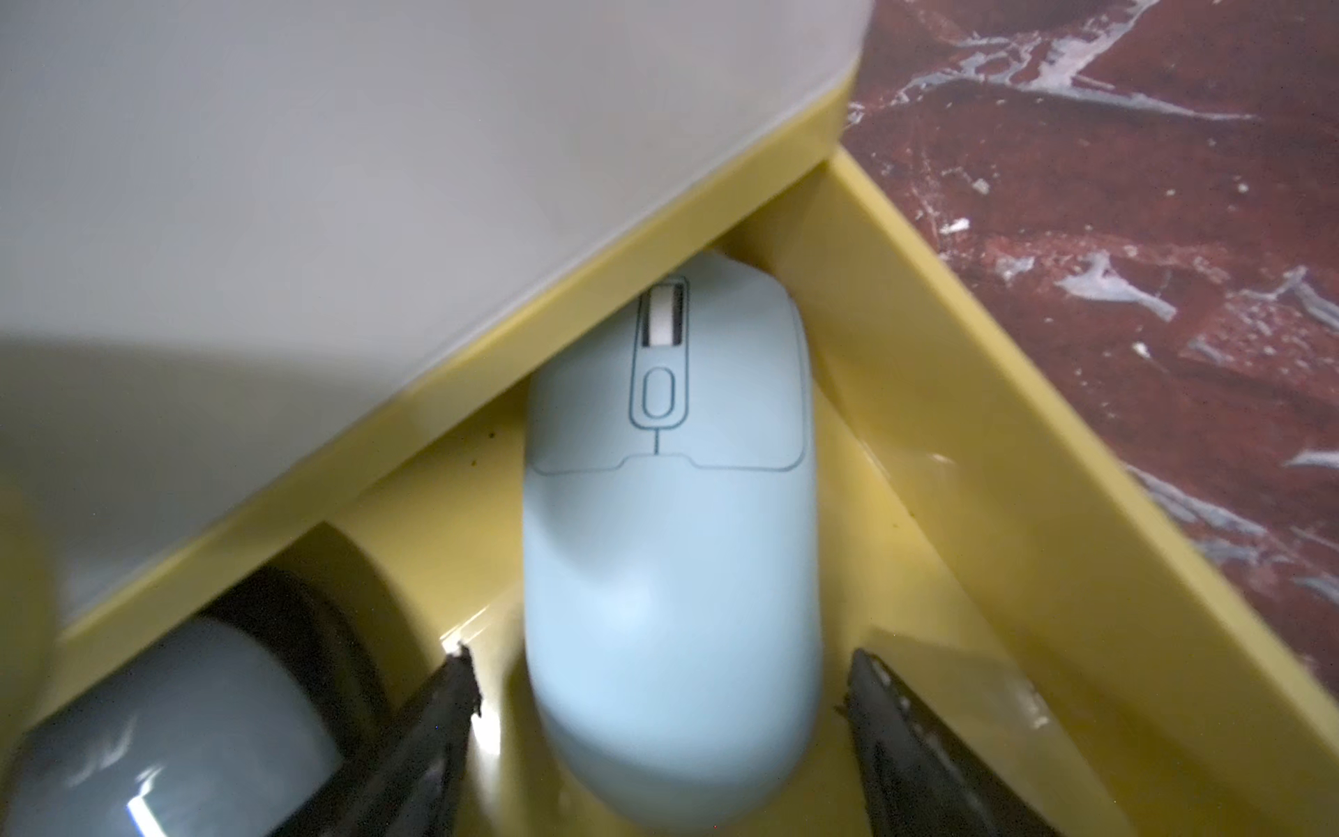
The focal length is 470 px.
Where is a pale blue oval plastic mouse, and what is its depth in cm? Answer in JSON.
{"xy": [670, 552], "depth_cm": 7.8}
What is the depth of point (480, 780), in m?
0.104
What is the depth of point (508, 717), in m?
0.107
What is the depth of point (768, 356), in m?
0.090
